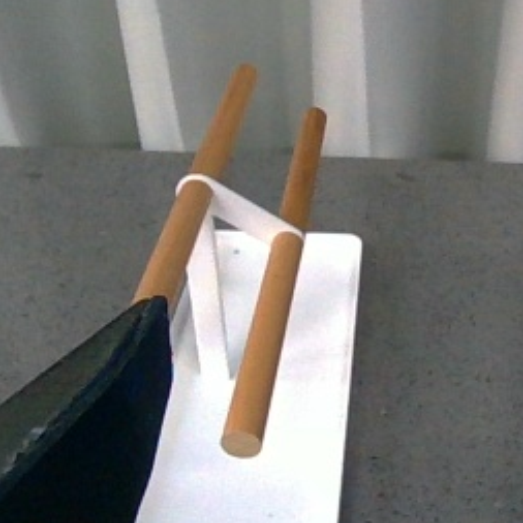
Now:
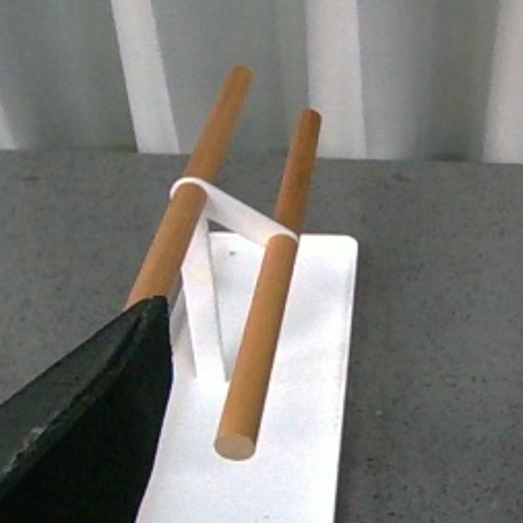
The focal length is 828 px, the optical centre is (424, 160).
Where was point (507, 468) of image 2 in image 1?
[511, 467]
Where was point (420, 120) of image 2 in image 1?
[424, 119]
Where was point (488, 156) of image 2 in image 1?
[492, 155]
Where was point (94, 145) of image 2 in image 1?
[97, 142]
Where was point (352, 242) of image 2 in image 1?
[356, 241]
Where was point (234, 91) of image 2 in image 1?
[240, 89]
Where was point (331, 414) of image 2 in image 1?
[336, 412]
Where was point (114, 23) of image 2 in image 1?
[119, 20]
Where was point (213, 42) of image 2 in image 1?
[218, 39]
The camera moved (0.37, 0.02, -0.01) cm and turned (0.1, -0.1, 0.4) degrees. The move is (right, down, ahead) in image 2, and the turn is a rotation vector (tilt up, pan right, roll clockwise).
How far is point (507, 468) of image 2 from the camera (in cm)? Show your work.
In image 1: (511, 467)
Lens distortion: small
Corrected for the turn = (511, 467) rotated by (-0.1, 0.1, -0.4) degrees = (515, 468)
Parallax in x = 515 - 507 = 8 px, too small to triangulate
Depth by eye ≈ 42.1 cm
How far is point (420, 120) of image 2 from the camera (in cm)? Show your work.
In image 1: (424, 119)
Lens distortion: small
Corrected for the turn = (424, 119) rotated by (-0.1, 0.1, -0.4) degrees = (425, 120)
Parallax in x = 425 - 420 = 5 px, too small to triangulate
Depth by eye ≈ 68.1 cm
